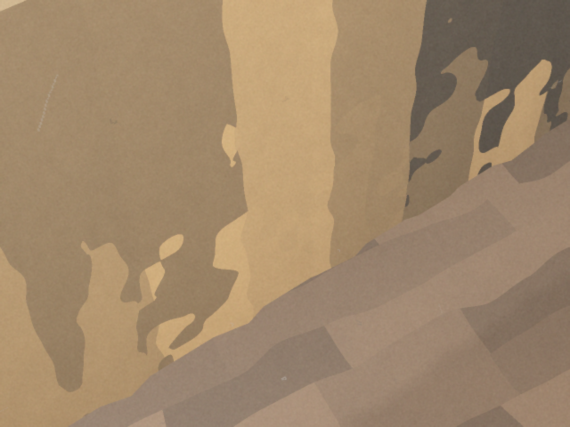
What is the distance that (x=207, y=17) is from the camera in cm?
26.0

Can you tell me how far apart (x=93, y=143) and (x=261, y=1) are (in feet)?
0.20

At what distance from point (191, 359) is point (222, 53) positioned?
199 millimetres

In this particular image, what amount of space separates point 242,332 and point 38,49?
0.23 meters

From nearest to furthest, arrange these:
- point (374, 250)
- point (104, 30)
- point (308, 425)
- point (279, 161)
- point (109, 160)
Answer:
point (104, 30) → point (109, 160) → point (279, 161) → point (308, 425) → point (374, 250)

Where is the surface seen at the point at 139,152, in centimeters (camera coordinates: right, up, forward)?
(-4.2, 1.8, 27.9)

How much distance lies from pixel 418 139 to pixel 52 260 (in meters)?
0.15

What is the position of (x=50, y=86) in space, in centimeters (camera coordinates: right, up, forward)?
(-5.9, 3.2, 24.2)

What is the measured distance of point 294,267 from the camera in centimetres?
37.5

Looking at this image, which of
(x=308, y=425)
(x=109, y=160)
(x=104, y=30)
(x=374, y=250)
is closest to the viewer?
(x=104, y=30)

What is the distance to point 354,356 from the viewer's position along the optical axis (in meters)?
0.44

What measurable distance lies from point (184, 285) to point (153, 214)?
0.144ft

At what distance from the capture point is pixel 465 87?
365 mm

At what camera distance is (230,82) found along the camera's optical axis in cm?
28.2

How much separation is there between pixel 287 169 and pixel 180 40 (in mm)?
82

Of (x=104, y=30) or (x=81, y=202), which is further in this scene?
(x=81, y=202)

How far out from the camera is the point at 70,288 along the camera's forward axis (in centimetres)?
30.0

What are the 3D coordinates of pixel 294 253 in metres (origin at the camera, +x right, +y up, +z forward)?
(0.004, -0.015, 0.368)

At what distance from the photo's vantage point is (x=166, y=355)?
359 mm

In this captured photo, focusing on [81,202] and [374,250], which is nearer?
[81,202]

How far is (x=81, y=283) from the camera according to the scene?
0.30 metres

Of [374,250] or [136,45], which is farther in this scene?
[374,250]

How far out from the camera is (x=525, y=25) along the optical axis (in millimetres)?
365
